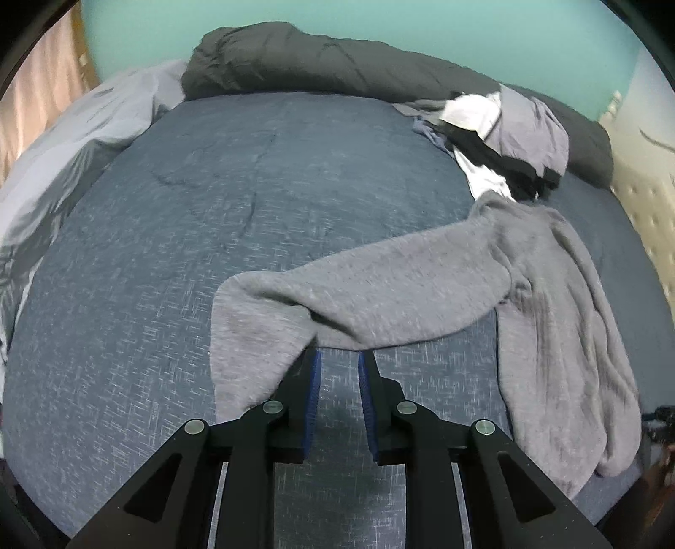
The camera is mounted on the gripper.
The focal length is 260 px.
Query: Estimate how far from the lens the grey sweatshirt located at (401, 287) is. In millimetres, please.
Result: I'd estimate 300 millimetres.
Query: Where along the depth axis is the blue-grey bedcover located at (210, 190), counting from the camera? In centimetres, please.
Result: Roughly 37.6 centimetres from the viewpoint.
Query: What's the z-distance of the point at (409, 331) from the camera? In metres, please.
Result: Somewhere near 0.265 metres.
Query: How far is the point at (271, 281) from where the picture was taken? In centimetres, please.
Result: About 25.6 centimetres from the camera.
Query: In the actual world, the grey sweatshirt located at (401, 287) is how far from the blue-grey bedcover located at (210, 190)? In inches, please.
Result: approx 13.4 inches
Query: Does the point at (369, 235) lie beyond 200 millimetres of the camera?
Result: yes
